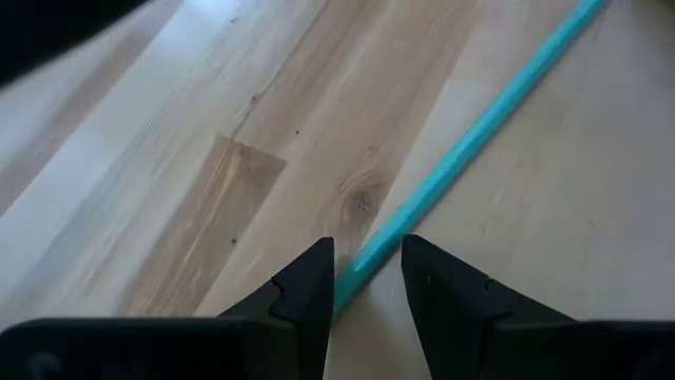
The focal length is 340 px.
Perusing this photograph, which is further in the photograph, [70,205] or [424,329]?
[70,205]

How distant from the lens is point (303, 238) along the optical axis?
0.120 meters

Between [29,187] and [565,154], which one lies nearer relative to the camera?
[565,154]

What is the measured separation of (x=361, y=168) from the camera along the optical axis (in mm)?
125

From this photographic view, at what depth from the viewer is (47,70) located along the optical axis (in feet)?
0.704

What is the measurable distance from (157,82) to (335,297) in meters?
0.149

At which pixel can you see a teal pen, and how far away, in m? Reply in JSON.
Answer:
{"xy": [485, 117], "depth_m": 0.119}

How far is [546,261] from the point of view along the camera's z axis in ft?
0.317

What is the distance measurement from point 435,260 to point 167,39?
0.631 feet

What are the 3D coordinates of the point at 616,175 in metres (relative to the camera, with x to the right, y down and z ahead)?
(0.082, -0.005, 0.100)

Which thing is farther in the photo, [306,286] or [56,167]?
[56,167]

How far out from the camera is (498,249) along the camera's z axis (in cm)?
10.1

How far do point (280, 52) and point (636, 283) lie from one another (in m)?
0.158

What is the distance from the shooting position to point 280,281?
7.4 cm

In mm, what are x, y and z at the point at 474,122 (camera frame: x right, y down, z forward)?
(47, -25, 120)

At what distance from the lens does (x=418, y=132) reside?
0.124m

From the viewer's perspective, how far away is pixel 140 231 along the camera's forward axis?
0.141 m

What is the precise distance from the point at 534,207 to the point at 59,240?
0.192m
